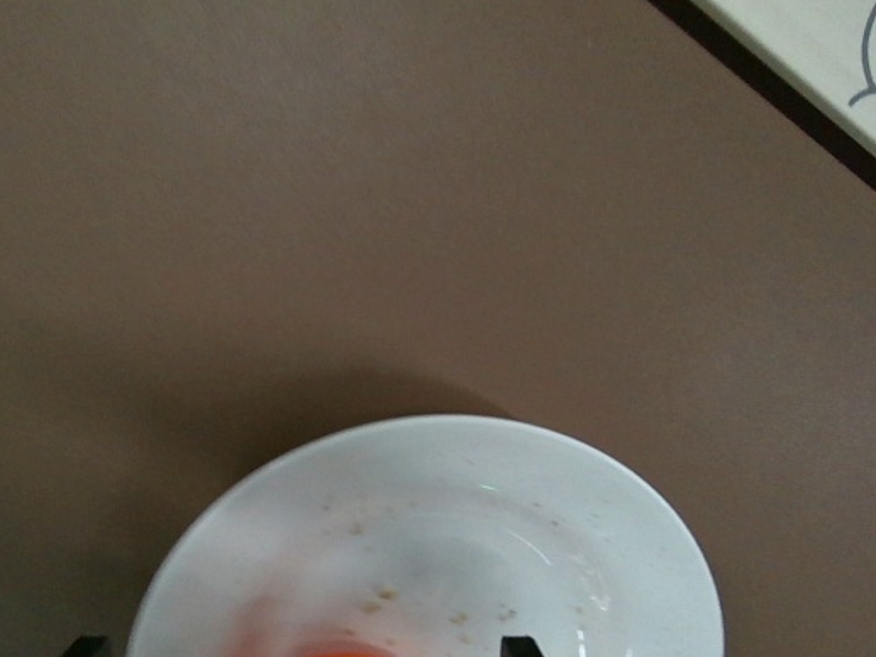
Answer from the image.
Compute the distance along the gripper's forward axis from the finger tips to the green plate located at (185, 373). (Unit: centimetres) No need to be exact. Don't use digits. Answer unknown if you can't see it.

unknown

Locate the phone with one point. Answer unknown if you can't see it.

unknown

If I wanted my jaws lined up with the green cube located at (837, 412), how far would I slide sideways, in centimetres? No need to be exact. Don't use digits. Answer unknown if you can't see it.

unknown

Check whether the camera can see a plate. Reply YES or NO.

YES

